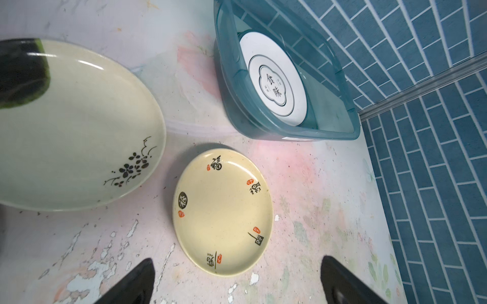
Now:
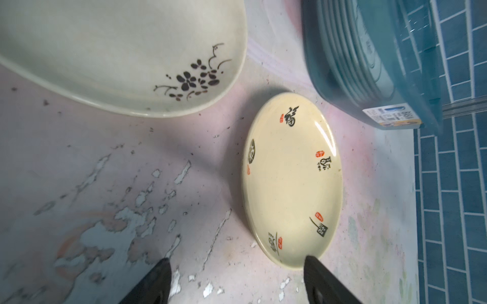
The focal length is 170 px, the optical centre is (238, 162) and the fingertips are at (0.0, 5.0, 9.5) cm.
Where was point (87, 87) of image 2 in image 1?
[61, 200]
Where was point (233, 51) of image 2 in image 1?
[157, 140]
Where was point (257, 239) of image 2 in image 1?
[192, 261]
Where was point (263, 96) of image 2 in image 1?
[191, 156]
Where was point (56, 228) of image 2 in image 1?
[52, 284]
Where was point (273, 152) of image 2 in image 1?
[205, 193]
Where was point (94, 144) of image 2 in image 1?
[70, 228]
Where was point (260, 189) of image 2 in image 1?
[196, 223]
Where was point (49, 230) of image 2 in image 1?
[47, 286]
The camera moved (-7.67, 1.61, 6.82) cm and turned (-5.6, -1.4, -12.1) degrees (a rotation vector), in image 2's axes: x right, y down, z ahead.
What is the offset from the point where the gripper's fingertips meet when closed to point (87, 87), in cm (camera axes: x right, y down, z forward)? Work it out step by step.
In image 1: (61, 200)
Lens distortion: small, but non-square pixels can throw off triangulation
Estimated depth ≈ 8.0 cm
Right of the camera ≈ -7.1 cm
Down from the camera ≈ -3.4 cm
From the fingertips = (right, down, depth) - fingertips = (-7.1, -3.4, 8.0) - (0.0, 5.0, 9.5) = (-7.1, -8.4, -1.5) cm
Is that point where the fingertips would close? no
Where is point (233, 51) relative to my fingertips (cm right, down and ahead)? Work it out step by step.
In image 1: (157, 140)
Lens distortion: small
Without the rotation = (157, 140) rotated by (5.6, 1.4, 12.1) degrees = (168, 107)
Parallax in x = 168 - 233 = -65 px
Pixels from centre = 168 - 238 = -70 px
Depth = (focal length · move right - pixels from centre · move ahead) / parallax = (170 · (-7.67) - (-70) · 6.82) / (-65) = (-1303.9 - (-477.4)) / (-65) = -826.5 / (-65) = 12.7 cm
Right of the camera ≈ -0.3 cm
Down from the camera ≈ -7.8 cm
From the fingertips = (right, down, depth) - fingertips = (-0.3, -7.8, 12.7) - (0.0, 5.0, 9.5) = (-0.3, -12.8, 3.2) cm
Is that point where the fingertips would close? no
